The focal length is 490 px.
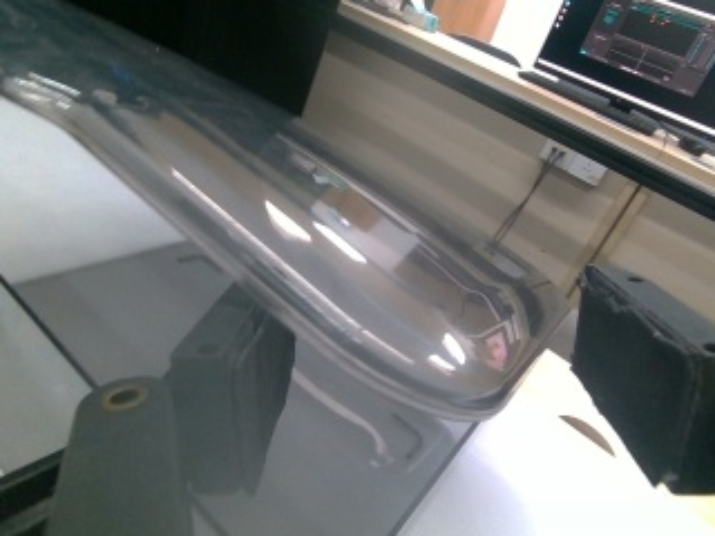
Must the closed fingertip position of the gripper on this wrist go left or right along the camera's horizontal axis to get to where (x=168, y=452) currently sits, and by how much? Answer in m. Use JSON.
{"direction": "left", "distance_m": 0.039}

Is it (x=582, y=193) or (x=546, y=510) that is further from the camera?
(x=582, y=193)

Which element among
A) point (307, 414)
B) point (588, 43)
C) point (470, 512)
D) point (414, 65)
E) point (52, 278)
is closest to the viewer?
point (470, 512)

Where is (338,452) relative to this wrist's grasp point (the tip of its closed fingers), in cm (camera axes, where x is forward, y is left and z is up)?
(12.5, 2.6, -8.3)

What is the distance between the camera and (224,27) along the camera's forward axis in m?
1.377

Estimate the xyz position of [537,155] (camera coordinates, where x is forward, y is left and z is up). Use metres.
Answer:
(1.296, -0.494, 0.310)

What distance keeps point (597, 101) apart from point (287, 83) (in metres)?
0.934

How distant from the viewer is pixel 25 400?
0.212m

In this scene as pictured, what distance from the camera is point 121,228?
1.084 ft

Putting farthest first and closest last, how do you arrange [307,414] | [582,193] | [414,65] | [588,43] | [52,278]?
[588,43]
[582,193]
[414,65]
[52,278]
[307,414]

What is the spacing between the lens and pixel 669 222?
118.4cm

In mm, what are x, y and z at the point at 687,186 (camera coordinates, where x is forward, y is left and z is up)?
(837, -601, 149)

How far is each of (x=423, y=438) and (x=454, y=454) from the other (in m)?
0.018

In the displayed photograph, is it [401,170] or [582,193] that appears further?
[401,170]

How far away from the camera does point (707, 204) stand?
82.5cm

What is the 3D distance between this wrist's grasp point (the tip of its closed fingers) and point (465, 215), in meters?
1.424

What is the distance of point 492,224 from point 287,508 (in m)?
1.328

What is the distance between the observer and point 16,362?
0.742 ft

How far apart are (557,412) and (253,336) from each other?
32.2cm

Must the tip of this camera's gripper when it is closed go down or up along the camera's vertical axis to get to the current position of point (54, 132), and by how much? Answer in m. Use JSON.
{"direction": "up", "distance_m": 0.116}

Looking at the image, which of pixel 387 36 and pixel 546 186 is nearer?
pixel 387 36

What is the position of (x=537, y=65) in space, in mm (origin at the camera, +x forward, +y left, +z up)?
(1574, -602, 676)

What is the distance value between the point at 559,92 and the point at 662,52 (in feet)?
1.026

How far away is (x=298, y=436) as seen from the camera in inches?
9.35

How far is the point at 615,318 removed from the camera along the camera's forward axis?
8.5 centimetres

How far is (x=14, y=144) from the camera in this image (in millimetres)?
380

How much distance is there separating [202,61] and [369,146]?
55.4cm
